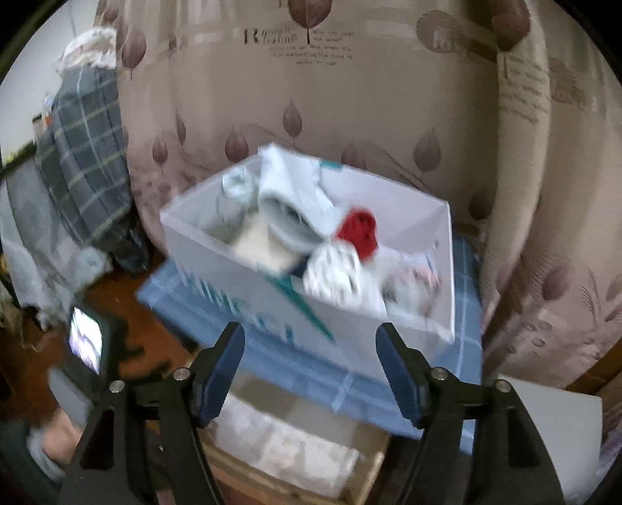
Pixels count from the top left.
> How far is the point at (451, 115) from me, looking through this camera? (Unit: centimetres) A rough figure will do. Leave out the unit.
29
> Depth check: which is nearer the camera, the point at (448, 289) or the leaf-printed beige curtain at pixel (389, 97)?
point at (448, 289)
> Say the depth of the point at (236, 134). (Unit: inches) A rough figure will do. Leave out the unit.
19
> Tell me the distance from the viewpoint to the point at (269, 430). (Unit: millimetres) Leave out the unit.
348
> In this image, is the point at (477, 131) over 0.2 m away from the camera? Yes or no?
yes
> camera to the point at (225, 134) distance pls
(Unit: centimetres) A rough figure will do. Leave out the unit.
49
